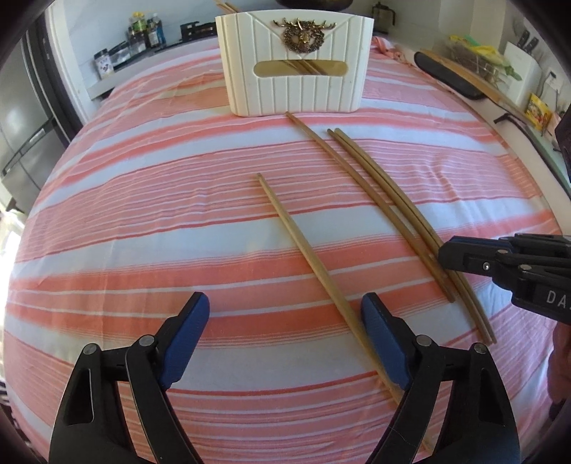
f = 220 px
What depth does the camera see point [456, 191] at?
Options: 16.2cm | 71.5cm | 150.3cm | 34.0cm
16.2cm
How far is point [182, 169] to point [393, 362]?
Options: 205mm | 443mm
205mm
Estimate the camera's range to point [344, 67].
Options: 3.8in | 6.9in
6.9in
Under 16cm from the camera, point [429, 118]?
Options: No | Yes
No
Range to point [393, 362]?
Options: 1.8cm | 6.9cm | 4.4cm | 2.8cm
6.9cm
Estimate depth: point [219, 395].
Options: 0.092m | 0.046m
0.092m
